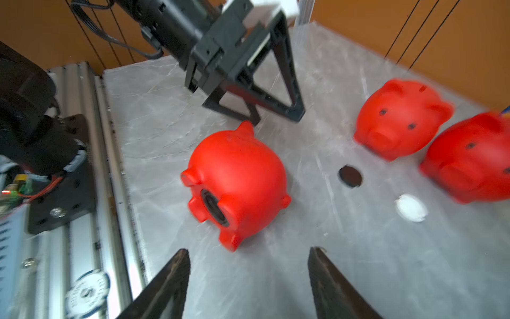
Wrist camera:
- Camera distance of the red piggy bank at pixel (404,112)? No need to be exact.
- 24 centimetres
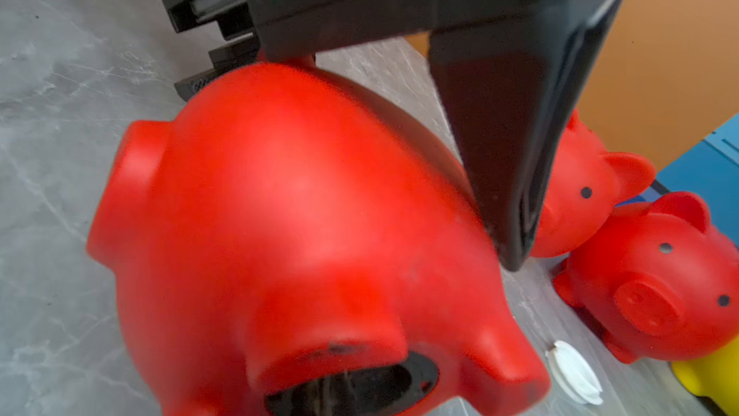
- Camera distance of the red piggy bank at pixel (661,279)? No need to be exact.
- 23 centimetres
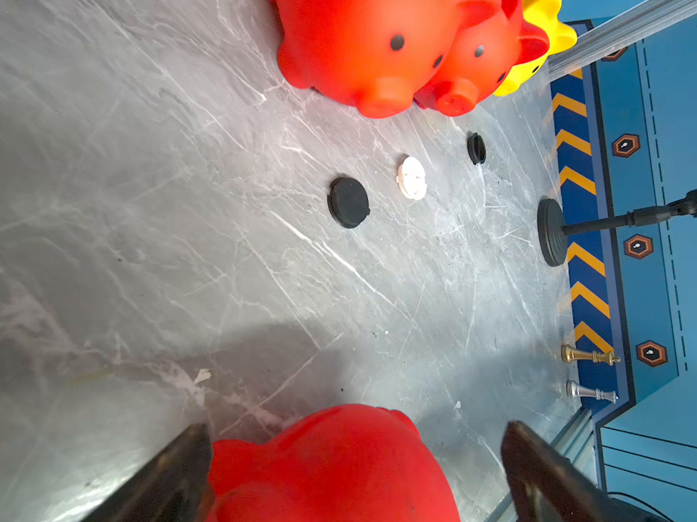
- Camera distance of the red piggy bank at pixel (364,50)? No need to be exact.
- 15 centimetres
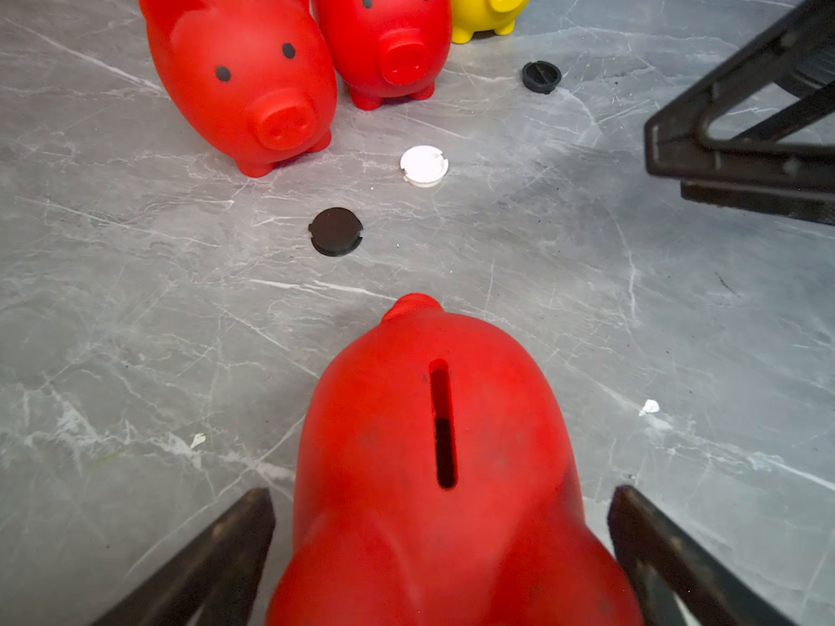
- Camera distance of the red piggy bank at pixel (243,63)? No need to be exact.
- 19 centimetres
